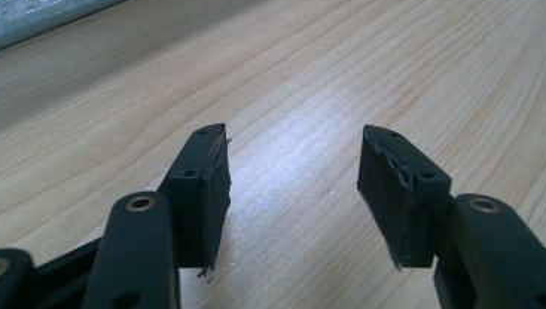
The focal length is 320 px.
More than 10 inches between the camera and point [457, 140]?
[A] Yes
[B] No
B

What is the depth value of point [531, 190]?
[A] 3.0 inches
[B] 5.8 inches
B

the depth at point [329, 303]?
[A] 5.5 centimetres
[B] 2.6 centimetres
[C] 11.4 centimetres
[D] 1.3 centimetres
C

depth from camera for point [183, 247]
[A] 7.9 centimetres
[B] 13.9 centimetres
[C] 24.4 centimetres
A

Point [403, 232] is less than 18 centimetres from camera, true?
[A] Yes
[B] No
A

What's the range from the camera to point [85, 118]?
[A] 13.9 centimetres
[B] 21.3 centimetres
A

